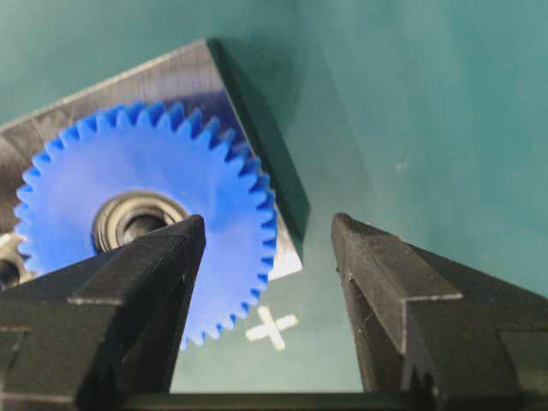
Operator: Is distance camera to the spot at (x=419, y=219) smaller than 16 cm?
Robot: Nope
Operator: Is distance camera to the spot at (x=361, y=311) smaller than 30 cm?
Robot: Yep
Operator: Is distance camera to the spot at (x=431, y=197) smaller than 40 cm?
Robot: Yep
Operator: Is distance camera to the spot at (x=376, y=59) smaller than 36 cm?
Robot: Yep
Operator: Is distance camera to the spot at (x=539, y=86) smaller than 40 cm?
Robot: Yep
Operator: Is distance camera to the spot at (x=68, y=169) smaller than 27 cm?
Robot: Yep
